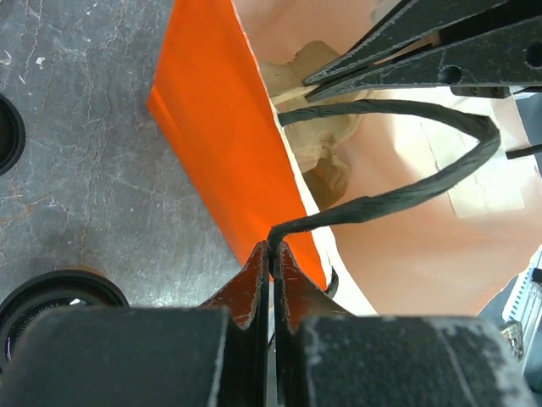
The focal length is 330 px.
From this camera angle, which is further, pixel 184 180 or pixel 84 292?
pixel 184 180

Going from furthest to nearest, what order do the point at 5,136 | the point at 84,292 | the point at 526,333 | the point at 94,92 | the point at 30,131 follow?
the point at 526,333
the point at 94,92
the point at 30,131
the point at 5,136
the point at 84,292

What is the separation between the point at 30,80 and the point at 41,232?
0.138 metres

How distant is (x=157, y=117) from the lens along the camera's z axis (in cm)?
32.0

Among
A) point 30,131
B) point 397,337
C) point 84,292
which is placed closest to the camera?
point 397,337

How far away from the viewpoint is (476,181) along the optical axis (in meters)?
0.222

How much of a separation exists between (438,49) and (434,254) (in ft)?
0.546

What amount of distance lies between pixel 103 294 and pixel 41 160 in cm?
15.2

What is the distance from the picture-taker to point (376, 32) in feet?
0.486

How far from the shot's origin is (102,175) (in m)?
0.324

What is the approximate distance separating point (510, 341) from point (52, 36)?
85.8 cm

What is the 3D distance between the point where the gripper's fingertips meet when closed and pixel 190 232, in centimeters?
23.5

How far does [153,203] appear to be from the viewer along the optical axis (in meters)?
0.347

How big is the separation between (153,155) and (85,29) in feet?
0.432

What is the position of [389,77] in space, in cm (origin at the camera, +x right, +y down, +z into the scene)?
(5.2, -5.9, 15.3)

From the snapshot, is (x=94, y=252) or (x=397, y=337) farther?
(x=94, y=252)

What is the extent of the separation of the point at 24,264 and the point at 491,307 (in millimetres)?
722

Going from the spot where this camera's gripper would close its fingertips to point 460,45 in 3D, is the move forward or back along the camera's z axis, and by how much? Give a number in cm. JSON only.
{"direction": "back", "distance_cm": 2.4}

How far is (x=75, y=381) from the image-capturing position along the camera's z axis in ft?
0.097

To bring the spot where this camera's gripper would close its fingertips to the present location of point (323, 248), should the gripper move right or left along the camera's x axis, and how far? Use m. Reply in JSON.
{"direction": "right", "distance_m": 0.025}

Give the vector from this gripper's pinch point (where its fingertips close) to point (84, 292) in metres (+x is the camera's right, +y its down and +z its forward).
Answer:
(-0.132, 0.042, 0.081)

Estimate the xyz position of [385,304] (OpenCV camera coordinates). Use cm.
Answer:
(8.1, 7.4, 24.3)

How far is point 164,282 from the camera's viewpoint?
35.5 cm

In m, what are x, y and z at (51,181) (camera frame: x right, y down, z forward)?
(-0.209, -0.022, 0.306)

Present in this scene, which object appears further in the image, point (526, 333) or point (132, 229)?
point (526, 333)

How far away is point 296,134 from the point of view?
0.251m

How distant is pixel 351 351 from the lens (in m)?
0.031
